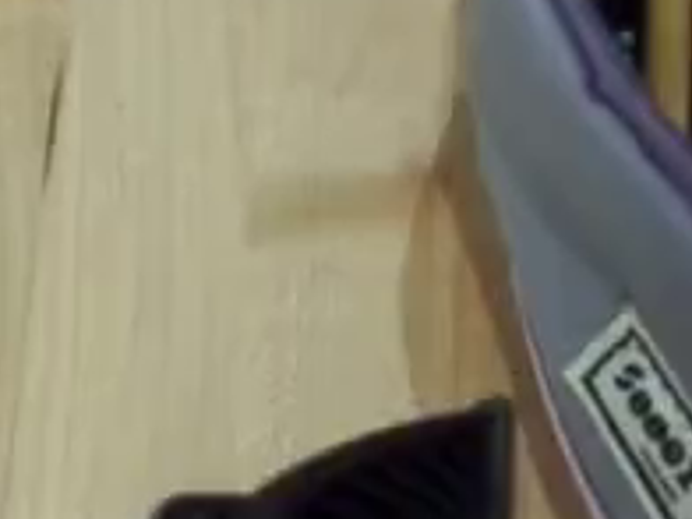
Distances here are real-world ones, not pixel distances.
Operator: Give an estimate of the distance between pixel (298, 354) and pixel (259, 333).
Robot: About 1.0 centimeters.
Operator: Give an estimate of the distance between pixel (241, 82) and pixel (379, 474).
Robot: About 15.5 centimeters.
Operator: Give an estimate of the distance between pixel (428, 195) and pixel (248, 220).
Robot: About 4.1 centimeters.
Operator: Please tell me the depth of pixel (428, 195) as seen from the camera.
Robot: About 29.5 centimeters.
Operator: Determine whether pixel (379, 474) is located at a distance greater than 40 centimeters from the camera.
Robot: No.
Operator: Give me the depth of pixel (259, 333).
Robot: About 28.4 centimeters.
